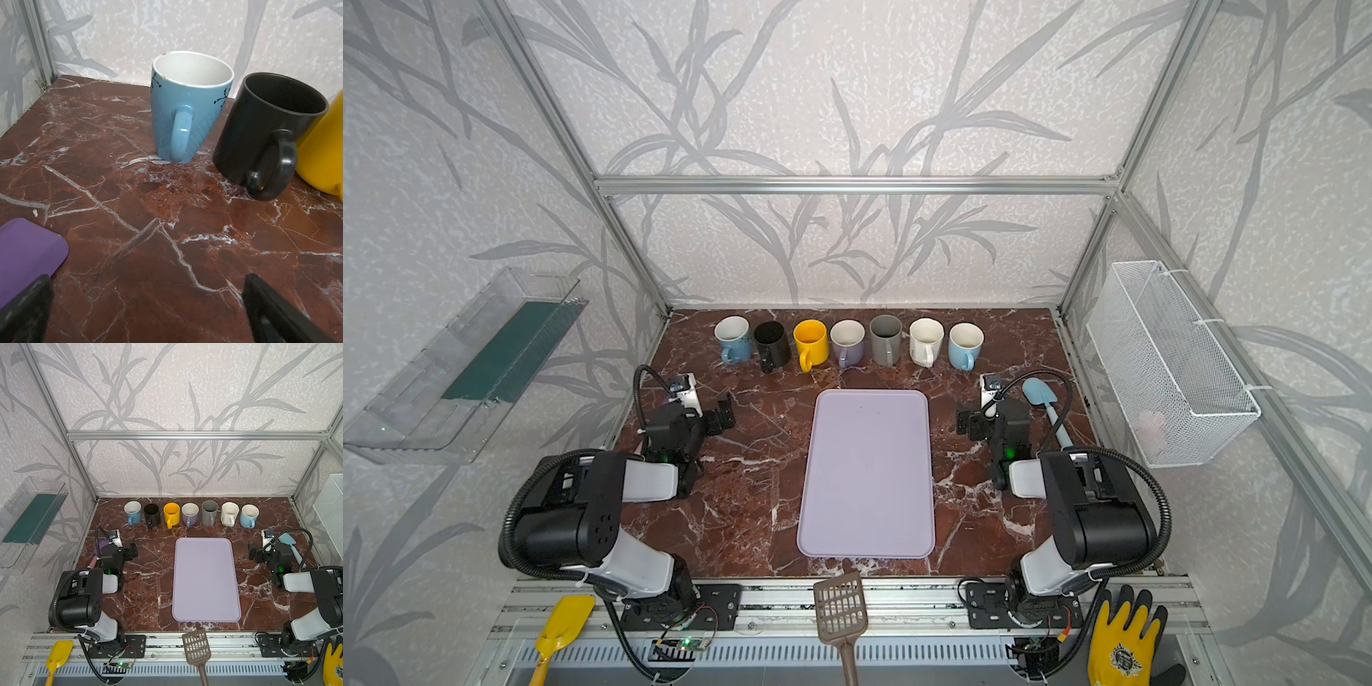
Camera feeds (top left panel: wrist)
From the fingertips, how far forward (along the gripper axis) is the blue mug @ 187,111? about 0.116 m
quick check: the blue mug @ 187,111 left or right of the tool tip right
